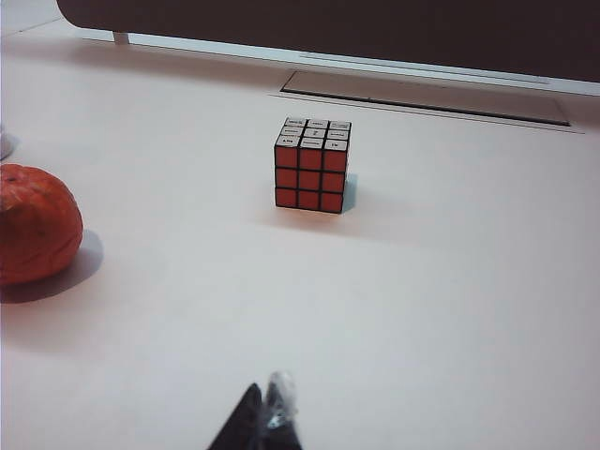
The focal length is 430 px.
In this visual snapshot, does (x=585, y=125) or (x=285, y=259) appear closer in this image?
(x=285, y=259)

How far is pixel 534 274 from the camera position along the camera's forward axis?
0.322 m

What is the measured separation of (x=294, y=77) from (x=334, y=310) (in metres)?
0.454

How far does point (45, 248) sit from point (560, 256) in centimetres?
36.9

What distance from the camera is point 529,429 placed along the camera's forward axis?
0.223 m

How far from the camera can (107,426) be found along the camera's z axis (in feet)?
0.694

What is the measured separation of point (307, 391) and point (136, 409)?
89 mm

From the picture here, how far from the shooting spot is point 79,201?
0.363 metres

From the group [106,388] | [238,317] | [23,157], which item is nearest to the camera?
[106,388]

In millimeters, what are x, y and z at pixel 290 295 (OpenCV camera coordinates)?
(-10, 49, 289)

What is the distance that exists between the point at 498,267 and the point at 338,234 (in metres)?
0.123

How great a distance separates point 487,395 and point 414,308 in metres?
0.067

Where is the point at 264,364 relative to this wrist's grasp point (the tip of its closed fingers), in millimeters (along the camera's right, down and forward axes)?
(-14, 43, 149)

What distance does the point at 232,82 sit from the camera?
0.612 meters

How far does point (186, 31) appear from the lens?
68.9 centimetres

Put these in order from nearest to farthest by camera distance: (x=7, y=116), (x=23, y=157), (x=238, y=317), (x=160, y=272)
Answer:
(x=238, y=317) < (x=160, y=272) < (x=23, y=157) < (x=7, y=116)

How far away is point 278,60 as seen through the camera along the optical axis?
0.700 m

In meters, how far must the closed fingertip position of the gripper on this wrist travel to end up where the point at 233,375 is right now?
0.153

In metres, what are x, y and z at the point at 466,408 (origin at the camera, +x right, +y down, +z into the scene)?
(0.087, 0.099, 0.231)

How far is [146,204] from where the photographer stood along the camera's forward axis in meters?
0.365

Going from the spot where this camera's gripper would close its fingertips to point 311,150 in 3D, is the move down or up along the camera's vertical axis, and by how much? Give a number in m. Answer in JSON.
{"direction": "up", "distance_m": 0.094}

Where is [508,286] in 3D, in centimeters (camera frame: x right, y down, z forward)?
(14.7, 4.5, 31.0)

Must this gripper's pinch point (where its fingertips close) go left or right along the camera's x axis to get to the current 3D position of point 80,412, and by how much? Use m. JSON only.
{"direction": "left", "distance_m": 0.105}

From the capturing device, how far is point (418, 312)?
0.284 metres

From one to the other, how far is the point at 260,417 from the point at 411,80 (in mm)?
644

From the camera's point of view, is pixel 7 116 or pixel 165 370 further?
pixel 7 116

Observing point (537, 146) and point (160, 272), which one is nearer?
point (160, 272)
